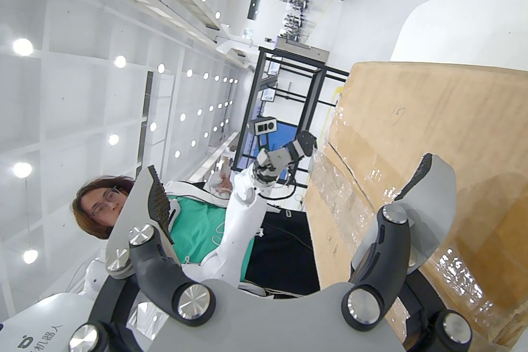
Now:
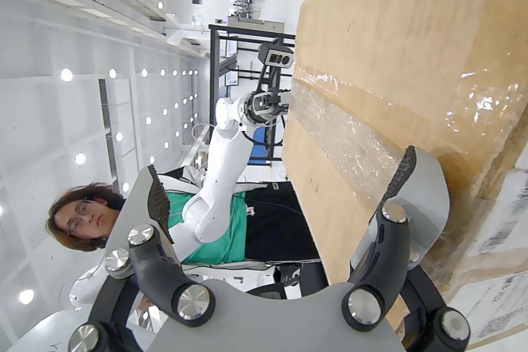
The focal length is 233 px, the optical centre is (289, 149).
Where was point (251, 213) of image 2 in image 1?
[260, 234]
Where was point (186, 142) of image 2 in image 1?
[212, 144]
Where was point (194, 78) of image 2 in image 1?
[234, 86]
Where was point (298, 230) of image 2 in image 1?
[302, 261]
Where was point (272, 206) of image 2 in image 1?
[282, 232]
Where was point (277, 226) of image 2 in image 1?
[282, 252]
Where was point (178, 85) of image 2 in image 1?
[217, 90]
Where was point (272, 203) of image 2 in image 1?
[283, 229]
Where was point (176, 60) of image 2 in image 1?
[221, 67]
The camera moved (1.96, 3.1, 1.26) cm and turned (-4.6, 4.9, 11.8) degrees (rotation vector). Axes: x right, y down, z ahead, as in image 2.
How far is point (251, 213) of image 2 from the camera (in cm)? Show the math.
Same point in image 1: (260, 234)
Lens distortion: small
Corrected for the turn = (260, 234) rotated by (4.6, -4.9, -11.8) degrees = (257, 220)
Parallax in y = 220 − 213 = 7 px, too small to triangulate
Depth by eye ≈ 101.1 cm
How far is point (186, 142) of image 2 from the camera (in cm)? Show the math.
Same point in image 1: (212, 144)
Lens distortion: small
Corrected for the turn = (212, 144) rotated by (4.6, -4.9, -11.8) degrees = (188, 143)
Parallax in x = 188 − 186 = 2 px, too small to triangulate
Depth by eye ≈ 639.2 cm
